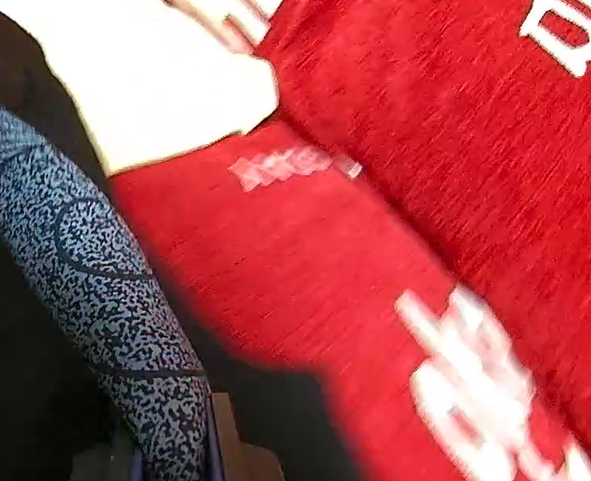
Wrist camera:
How far away does the red wedding blanket at pixel 456,86 sit from the point where this was shot? A rough figure will do.
40 cm
What's the camera depth reading for the pants at pixel 99,271? A rough figure will do.
10 cm
Is the spot at pixel 329,369 in excess of 10 cm from the lens?
Yep
distance camera the spot at pixel 248,115
A rough figure will do.
45 cm
